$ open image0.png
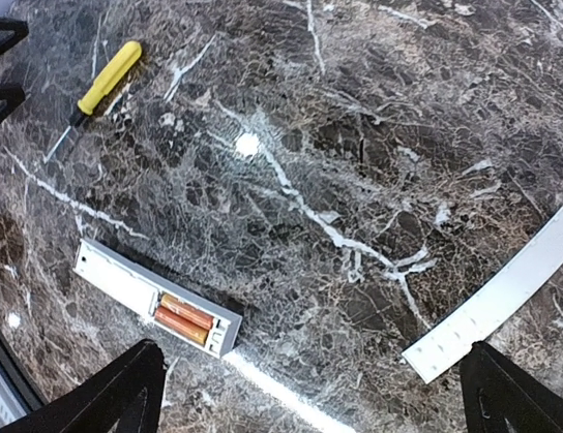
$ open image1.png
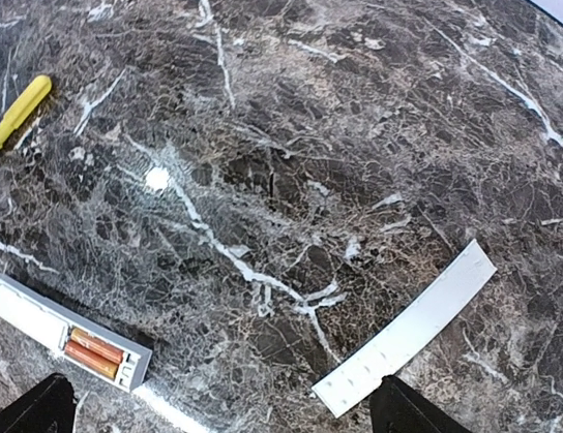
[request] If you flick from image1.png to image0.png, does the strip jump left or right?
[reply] right
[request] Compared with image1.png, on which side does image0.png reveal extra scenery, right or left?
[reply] left
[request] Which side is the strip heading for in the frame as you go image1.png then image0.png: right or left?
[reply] right
